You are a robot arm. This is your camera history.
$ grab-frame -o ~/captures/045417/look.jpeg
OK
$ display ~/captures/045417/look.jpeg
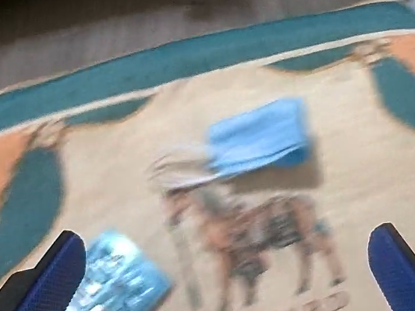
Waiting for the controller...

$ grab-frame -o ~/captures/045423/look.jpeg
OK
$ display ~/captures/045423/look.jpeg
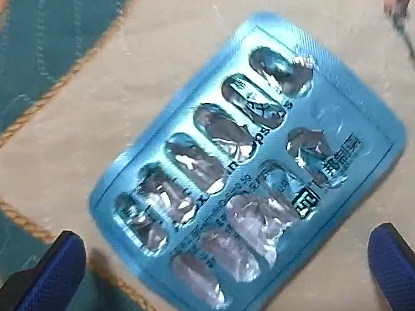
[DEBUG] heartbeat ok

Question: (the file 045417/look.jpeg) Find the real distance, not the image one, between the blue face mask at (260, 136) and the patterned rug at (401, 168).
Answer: Roughly 0.123 m.

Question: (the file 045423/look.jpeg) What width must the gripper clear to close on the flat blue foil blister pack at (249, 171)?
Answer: Looks like 0.068 m.

